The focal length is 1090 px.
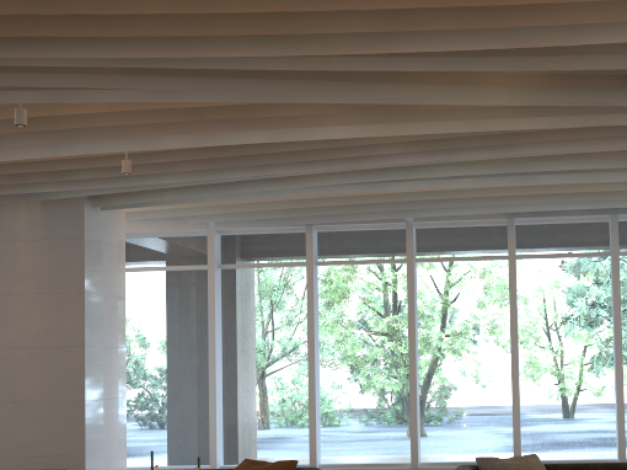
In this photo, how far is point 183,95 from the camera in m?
8.11

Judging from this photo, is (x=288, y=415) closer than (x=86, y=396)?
No

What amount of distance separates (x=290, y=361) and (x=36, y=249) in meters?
3.81

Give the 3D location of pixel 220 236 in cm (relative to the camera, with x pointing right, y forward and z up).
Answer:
(-128, 1552, -3)

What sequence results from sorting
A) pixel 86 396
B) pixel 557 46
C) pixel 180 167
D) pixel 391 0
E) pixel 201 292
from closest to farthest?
pixel 391 0 < pixel 557 46 < pixel 180 167 < pixel 86 396 < pixel 201 292

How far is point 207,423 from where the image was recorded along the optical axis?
15.3 meters

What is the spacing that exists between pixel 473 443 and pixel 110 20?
365 inches

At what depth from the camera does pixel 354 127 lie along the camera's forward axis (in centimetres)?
933

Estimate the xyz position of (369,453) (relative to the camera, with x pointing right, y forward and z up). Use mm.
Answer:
(755, 14739, -2972)

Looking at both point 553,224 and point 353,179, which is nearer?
point 353,179

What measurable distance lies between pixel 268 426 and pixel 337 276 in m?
2.27

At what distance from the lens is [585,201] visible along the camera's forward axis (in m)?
13.6

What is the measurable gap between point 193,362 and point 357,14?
943 cm

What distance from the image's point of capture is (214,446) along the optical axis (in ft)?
49.1

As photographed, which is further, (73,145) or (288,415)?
(288,415)

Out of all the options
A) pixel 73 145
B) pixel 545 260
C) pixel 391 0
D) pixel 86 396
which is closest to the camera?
pixel 391 0

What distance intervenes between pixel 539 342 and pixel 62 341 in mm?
6090

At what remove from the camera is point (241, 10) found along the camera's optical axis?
662cm

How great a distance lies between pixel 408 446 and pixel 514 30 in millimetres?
8943

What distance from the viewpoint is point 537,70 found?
789 centimetres

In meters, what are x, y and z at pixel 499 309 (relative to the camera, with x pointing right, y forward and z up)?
(2.52, 14.59, -1.00)

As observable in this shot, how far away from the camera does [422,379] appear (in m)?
14.7

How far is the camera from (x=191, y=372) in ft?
50.5
